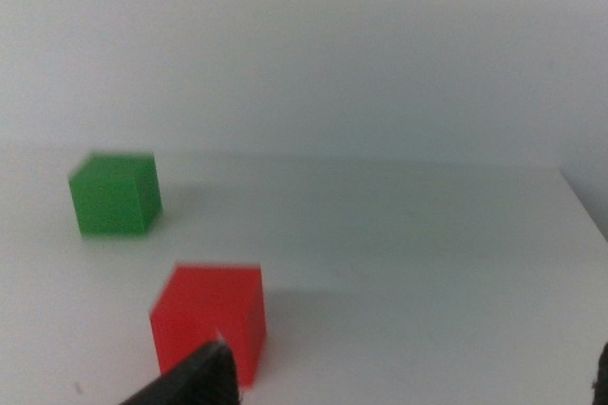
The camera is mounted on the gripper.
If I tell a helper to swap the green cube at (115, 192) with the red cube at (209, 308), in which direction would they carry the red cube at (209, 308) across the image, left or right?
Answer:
left
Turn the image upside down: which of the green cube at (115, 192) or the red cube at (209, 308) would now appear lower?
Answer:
the green cube
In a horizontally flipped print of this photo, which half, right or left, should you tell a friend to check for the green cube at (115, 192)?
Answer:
right
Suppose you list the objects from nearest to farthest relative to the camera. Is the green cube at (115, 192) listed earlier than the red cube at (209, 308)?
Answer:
no
